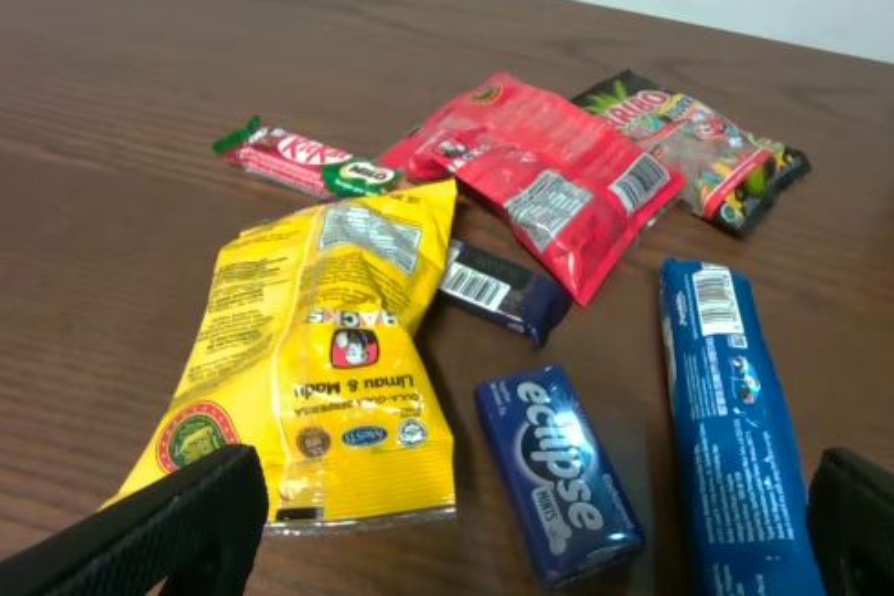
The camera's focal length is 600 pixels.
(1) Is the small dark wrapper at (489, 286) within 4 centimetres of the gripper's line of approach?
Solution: No
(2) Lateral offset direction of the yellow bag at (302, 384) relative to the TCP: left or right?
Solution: Left
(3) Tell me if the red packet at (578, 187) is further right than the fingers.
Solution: Yes
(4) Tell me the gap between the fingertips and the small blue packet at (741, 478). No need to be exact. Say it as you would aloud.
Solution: Fourteen centimetres
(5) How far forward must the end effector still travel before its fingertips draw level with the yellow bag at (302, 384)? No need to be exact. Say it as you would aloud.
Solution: Nine centimetres
